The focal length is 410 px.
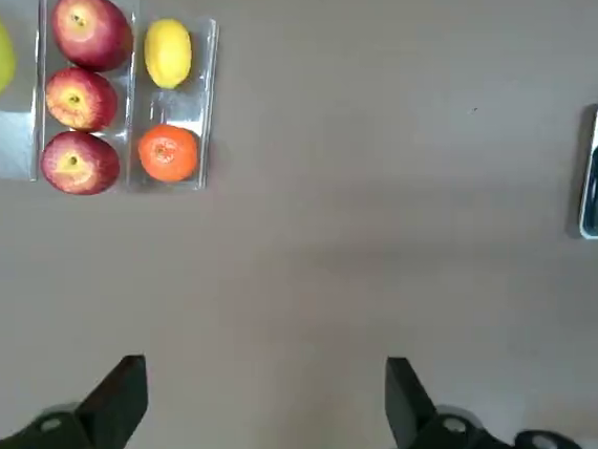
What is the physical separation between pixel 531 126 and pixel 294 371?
532 mm

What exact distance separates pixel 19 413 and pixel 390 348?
63.1 cm

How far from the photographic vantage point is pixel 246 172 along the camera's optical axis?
610 mm

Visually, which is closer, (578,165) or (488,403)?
(578,165)

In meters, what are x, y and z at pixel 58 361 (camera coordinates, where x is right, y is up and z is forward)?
(-0.395, -0.225, 0.649)

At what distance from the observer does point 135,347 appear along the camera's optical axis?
651mm

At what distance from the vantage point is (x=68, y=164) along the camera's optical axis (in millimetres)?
451

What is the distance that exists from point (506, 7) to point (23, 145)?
26.06 inches

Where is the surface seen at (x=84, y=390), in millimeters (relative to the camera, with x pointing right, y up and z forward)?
(-357, -277, 660)

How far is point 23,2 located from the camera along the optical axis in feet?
1.428

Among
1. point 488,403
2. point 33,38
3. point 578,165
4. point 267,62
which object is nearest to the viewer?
point 33,38

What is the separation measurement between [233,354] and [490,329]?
42.4 cm

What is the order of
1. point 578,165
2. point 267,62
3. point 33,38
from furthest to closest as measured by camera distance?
1. point 578,165
2. point 267,62
3. point 33,38

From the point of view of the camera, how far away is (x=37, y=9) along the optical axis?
43.9 cm

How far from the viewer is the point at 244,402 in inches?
26.56

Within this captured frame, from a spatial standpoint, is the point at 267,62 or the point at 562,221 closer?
the point at 267,62

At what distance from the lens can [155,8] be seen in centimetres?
56.5

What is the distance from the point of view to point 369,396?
681 millimetres

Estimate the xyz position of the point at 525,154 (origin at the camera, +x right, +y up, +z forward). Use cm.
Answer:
(34.3, 10.6, 62.3)

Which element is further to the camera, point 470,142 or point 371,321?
point 371,321

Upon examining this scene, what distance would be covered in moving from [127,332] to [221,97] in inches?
15.69

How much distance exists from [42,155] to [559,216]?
728 millimetres

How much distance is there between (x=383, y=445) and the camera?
2.292 ft
